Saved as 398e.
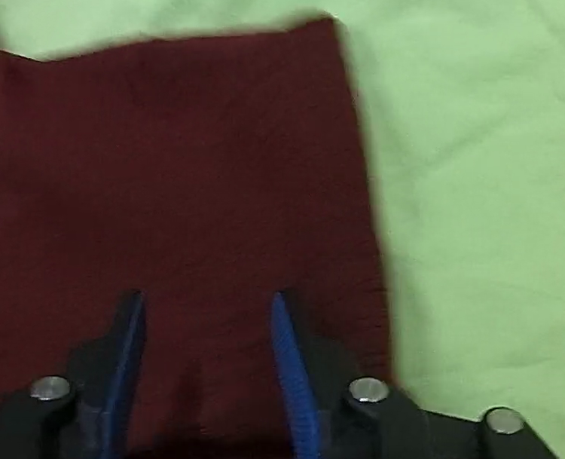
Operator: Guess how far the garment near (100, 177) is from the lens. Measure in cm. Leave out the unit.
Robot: 22
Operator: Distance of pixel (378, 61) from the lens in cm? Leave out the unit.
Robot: 18
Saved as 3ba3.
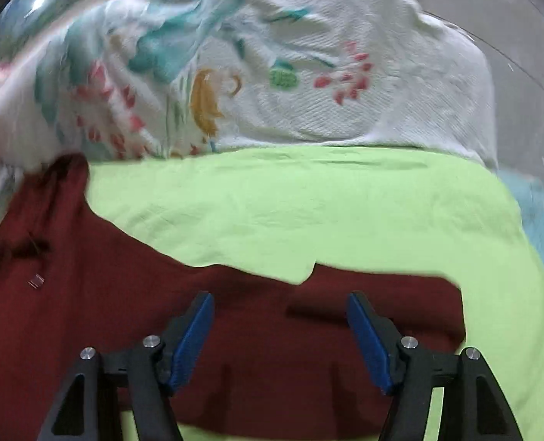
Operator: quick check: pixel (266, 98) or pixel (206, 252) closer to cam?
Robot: pixel (206, 252)
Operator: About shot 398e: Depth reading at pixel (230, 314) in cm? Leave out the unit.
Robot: 17
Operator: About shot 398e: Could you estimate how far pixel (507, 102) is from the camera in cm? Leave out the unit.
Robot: 16
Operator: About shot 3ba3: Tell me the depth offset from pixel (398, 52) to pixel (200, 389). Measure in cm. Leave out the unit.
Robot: -17
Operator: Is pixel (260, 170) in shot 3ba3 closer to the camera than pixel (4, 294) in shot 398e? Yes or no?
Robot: No
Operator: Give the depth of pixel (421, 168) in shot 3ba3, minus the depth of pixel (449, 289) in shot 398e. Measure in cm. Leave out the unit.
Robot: 19
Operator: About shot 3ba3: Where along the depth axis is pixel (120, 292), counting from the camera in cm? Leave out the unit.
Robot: 21
